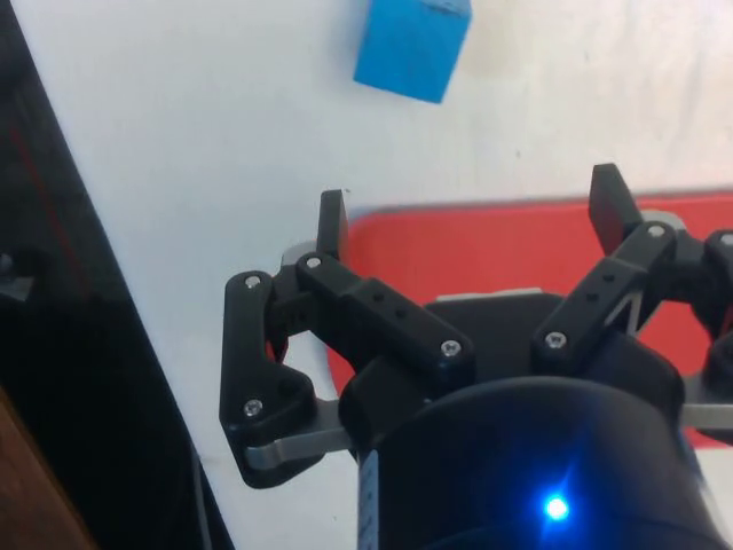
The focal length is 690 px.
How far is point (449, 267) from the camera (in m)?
0.497
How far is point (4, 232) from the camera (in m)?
1.733
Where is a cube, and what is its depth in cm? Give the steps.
Pixel: (412, 47)
Edges: (364, 31), (460, 54)
Size in the image = sqrt((460 - 364)^2 + (54 - 31)^2) = 99 px
Real size ≈ 5.0 cm
Distance = focal length * real size / size in the image = 690 * 5.0 / 99 = 34.8 cm
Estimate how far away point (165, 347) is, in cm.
57.7
